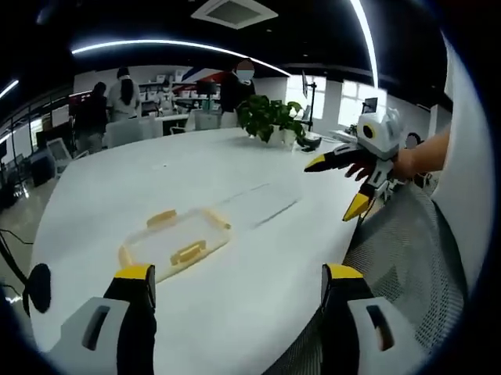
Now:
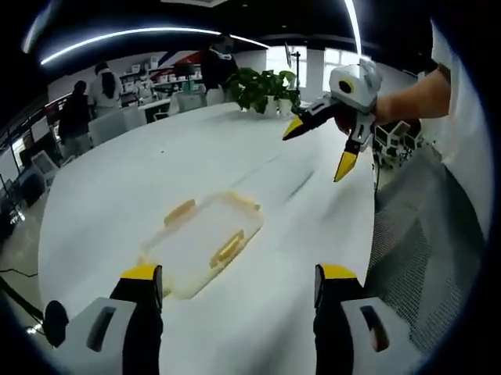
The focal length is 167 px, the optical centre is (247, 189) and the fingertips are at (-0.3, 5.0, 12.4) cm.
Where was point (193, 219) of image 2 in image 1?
[175, 227]
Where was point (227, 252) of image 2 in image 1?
[187, 255]
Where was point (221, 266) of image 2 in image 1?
[182, 266]
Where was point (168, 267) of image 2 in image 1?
[141, 259]
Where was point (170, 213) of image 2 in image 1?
[152, 217]
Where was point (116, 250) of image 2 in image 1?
[104, 238]
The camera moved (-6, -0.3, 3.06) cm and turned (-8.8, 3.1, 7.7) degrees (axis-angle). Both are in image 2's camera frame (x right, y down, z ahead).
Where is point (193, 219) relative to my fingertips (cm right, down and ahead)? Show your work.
Same point in image 1: (175, 227)
Lens distortion: too large to triangulate
Depth ≈ 25.5 cm
Right of the camera ≈ -8.6 cm
Down from the camera ≈ 4.9 cm
Offset = (right, down, depth) - fingertips = (-8.6, 4.9, 25.5) - (-0.3, 5.0, 12.4) = (-8.3, -0.1, 13.1) cm
Between the fingers? no
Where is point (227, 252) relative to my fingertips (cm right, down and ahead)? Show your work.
Same point in image 1: (187, 255)
Lens distortion: too large to triangulate
Depth ≈ 18.6 cm
Right of the camera ≈ -2.3 cm
Down from the camera ≈ 7.5 cm
Offset = (right, down, depth) - fingertips = (-2.3, 7.5, 18.6) - (-0.3, 5.0, 12.4) = (-2.0, 2.5, 6.2) cm
Between the fingers? no
